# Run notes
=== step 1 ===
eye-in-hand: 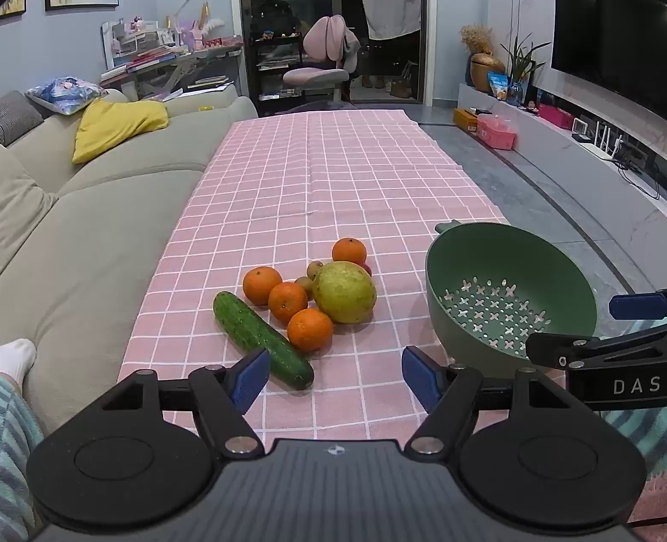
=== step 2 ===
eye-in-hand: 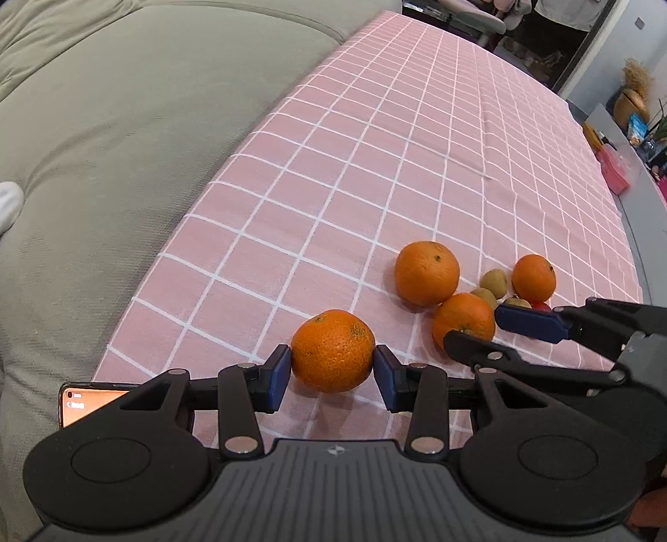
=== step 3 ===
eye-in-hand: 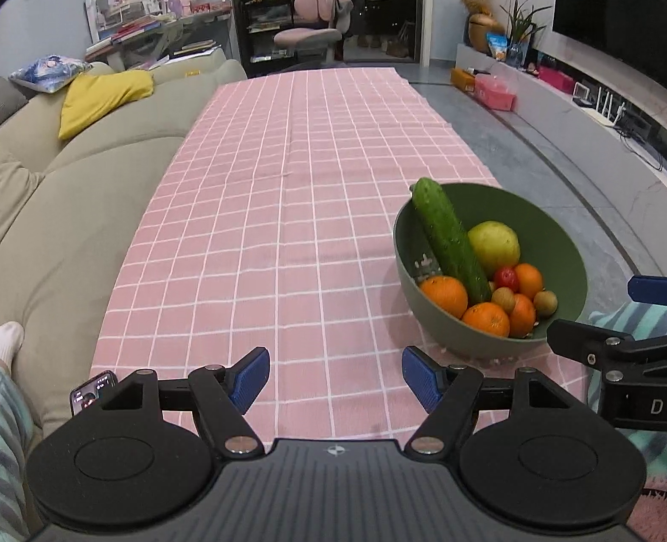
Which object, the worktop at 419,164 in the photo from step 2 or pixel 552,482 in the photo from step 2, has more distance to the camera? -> The worktop at 419,164 in the photo from step 2
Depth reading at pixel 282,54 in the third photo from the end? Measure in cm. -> 230.7cm
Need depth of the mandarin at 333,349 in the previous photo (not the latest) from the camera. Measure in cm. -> 13.8cm
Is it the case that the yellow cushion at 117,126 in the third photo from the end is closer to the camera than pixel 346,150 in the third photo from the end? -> No
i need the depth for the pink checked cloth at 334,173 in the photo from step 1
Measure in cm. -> 62.7cm
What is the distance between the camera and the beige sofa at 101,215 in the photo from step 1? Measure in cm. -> 57.0cm
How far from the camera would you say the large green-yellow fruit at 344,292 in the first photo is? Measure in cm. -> 30.7cm
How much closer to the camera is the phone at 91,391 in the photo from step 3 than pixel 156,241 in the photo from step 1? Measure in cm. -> 25.9cm
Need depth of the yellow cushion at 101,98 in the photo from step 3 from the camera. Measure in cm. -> 85.6cm
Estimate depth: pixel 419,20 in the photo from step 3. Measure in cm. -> 219.2cm
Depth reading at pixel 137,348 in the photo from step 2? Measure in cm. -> 16.8cm
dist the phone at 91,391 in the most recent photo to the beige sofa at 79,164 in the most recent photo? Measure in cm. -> 72.7cm
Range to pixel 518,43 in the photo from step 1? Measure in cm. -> 161.4cm
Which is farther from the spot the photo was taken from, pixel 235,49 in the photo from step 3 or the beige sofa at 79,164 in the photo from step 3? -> Pixel 235,49 in the photo from step 3
